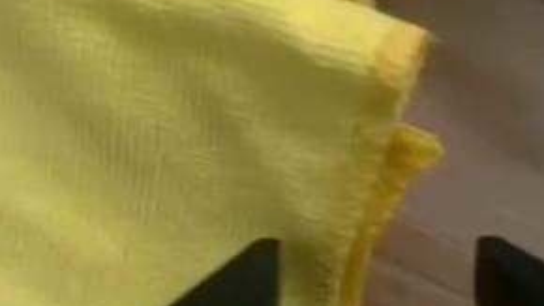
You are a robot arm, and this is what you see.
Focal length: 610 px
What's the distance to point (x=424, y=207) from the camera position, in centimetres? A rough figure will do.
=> 12
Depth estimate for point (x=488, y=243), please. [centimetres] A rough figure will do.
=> 10
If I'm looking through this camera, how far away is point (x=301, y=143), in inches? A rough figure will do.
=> 4
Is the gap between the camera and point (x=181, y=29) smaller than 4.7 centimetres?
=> nope
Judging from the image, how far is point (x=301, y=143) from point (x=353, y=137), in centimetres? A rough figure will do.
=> 1
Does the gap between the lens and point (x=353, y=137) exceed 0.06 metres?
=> yep
